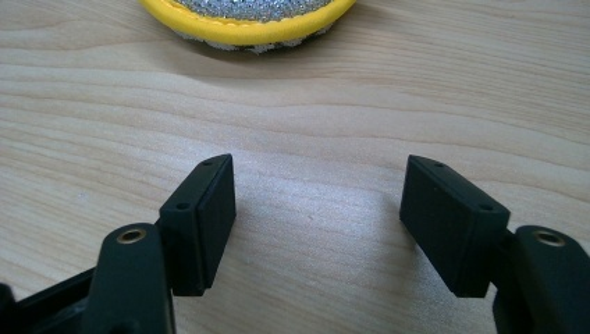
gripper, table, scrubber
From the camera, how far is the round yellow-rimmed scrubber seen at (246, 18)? 124 mm
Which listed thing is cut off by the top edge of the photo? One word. Scrubber
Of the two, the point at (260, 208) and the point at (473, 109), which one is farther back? the point at (473, 109)
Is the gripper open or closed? The gripper is open.
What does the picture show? A black two-fingered gripper is over a pale wood-grain surface, with part of a rounded, sparkly grey item with a yellow rim at the top edge.
